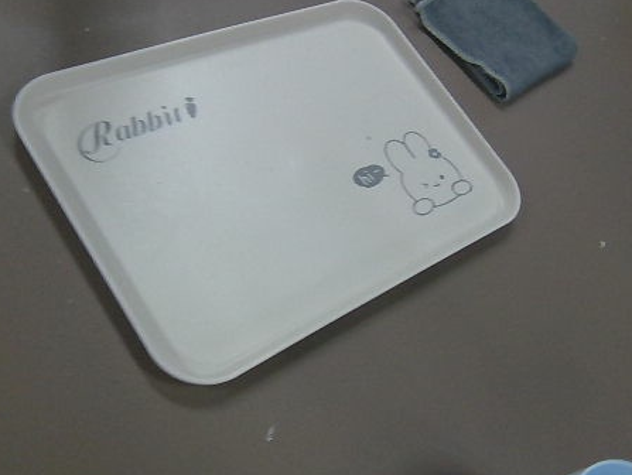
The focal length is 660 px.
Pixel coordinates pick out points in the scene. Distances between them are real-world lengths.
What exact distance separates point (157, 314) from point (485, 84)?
344 millimetres

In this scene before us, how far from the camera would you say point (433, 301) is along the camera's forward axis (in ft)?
1.452

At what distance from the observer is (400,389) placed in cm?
40.4

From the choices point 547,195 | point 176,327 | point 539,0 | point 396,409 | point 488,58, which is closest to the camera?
point 176,327

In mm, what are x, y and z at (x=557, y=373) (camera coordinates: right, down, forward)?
(165, 93, 448)

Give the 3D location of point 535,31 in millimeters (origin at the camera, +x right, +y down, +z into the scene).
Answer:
(197, -185, 605)

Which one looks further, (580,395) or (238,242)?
(580,395)

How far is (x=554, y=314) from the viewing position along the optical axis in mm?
472

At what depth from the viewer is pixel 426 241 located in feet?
1.516

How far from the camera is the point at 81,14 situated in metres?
0.454

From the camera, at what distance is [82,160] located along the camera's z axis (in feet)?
1.321

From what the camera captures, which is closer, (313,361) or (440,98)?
(313,361)

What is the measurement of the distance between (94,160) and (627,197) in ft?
1.394

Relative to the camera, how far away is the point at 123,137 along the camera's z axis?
420mm

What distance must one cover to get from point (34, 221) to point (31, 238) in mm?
11

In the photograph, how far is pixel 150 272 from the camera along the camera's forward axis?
383 mm

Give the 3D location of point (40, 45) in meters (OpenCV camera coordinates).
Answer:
(-0.180, -0.125, 0.433)

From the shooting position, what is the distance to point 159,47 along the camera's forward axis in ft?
1.492

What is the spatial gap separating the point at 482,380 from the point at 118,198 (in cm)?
25.8

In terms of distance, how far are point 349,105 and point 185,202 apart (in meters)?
0.157

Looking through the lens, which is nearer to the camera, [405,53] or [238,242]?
[238,242]

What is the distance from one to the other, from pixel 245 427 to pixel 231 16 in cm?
30.7

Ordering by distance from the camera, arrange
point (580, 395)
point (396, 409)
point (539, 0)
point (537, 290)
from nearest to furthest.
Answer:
point (396, 409) → point (580, 395) → point (537, 290) → point (539, 0)
